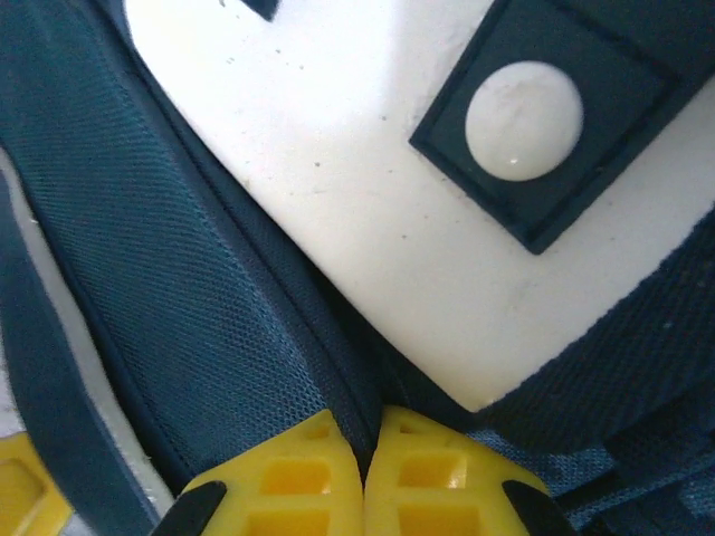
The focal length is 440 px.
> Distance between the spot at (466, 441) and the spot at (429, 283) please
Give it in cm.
2.9
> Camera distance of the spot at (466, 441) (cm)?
7.6
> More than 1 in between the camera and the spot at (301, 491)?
Yes
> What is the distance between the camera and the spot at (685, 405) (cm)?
6.0
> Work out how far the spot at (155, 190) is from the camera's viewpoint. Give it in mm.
98
